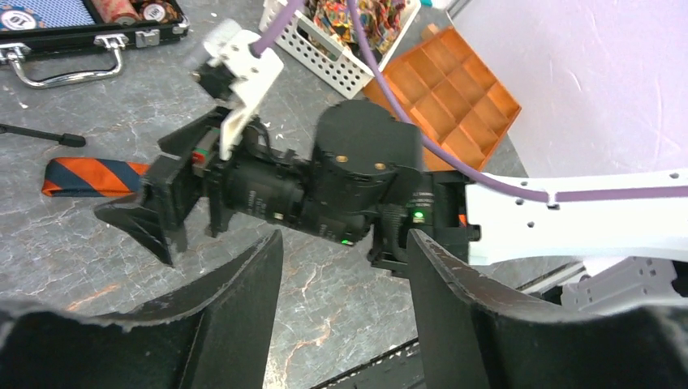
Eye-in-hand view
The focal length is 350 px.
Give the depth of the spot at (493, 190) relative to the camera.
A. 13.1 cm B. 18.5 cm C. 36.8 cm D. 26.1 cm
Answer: D.
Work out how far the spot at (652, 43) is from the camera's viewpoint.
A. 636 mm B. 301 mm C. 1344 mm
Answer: A.
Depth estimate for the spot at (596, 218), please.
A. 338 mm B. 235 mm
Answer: B.
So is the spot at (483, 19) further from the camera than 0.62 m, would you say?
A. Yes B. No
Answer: A.
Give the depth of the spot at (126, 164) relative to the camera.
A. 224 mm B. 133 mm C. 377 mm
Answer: C.
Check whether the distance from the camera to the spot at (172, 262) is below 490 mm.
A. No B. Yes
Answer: B.
